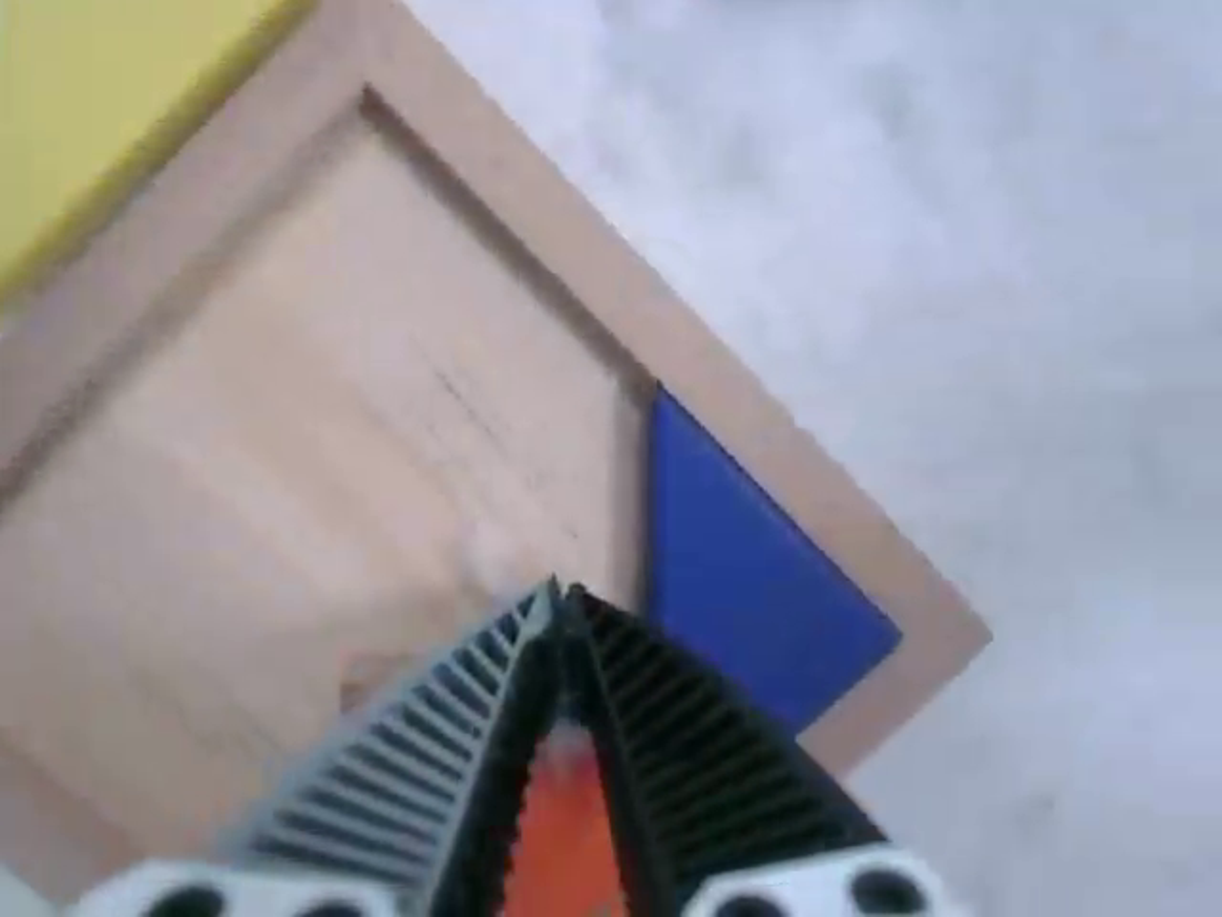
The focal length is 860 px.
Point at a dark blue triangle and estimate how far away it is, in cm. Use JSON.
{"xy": [749, 593], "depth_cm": 11.7}
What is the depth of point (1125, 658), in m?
0.130
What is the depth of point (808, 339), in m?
0.122
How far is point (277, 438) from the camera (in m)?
0.120
